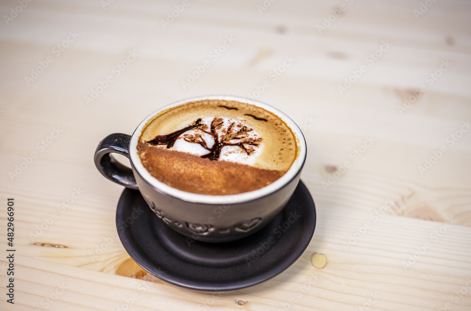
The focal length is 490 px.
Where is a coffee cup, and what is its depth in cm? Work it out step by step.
Location: (211, 165)
Edges: (96, 163), (301, 167)
Size in pixels = √((301 - 96)² + (167 - 163)²) = 205 px
Real size ≈ 13.7 cm
Depth = focal length × real size / size in pixels = 490 × 13.7 / 205 = 32.7 cm
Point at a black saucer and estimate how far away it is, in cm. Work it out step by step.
Location: (215, 256)
Edges: (123, 246), (307, 246)
Size in pixels = 307 - 123 = 184 px
Real size ≈ 12.4 cm
Depth = focal length × real size / size in pixels = 490 × 12.4 / 184 = 33.0 cm
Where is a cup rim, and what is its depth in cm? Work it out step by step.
Location: (225, 197)
Edges: (132, 161), (305, 156)
Size in pixels = √((305 - 132)² + (161 - 156)²) = 173 px
Real size ≈ 10.9 cm
Depth = focal length × real size / size in pixels = 490 × 10.9 / 173 = 30.9 cm
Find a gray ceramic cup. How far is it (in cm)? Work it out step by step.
Location: (196, 205)
Edges: (98, 169), (286, 201)
Size in pixels = √((286 - 98)² + (201 - 169)²) = 191 px
Real size ≈ 12.2 cm
Depth = focal length × real size / size in pixels = 490 × 12.2 / 191 = 31.3 cm
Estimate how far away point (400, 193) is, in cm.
41.4
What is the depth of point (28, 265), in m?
0.340
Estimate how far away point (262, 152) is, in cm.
33.3
